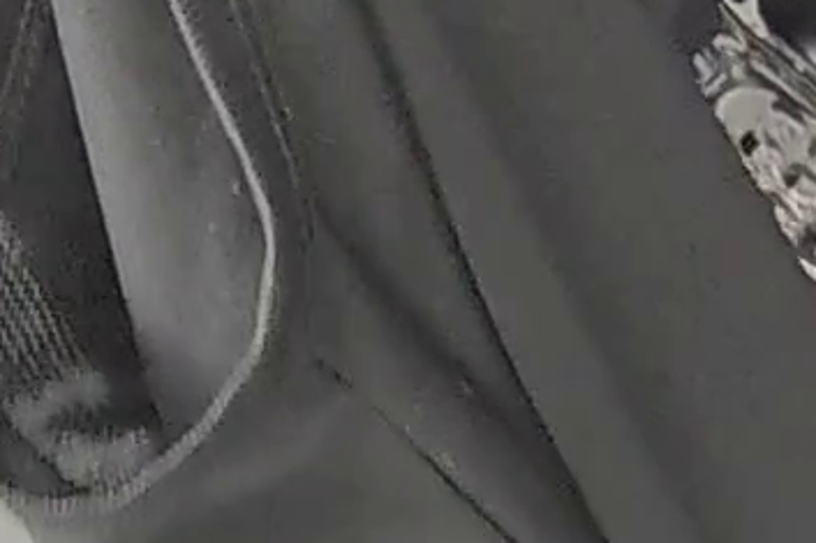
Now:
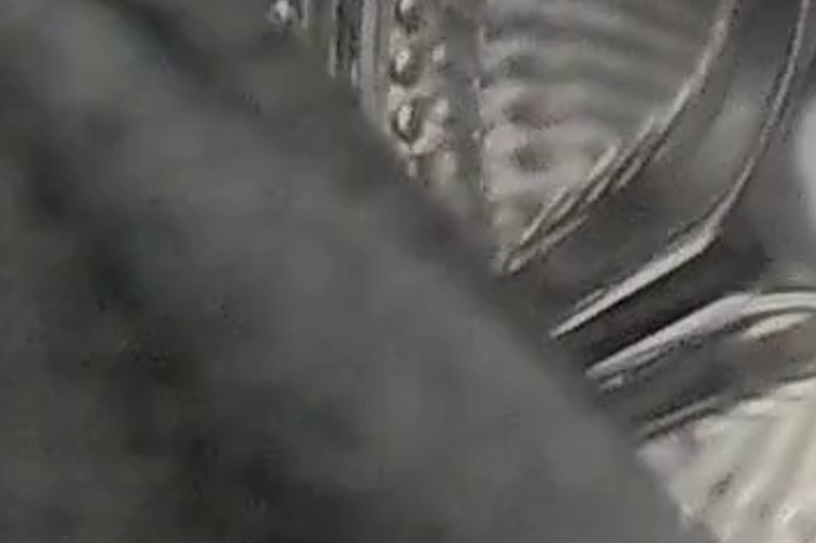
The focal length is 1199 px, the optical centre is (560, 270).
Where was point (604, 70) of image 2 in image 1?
out of view
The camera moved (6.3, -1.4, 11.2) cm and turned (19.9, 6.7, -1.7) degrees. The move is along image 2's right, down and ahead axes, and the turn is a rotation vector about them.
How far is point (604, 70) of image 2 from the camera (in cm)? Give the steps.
Same point in image 1: out of view, so can't triangulate
Estimated depth ~ 45.3 cm
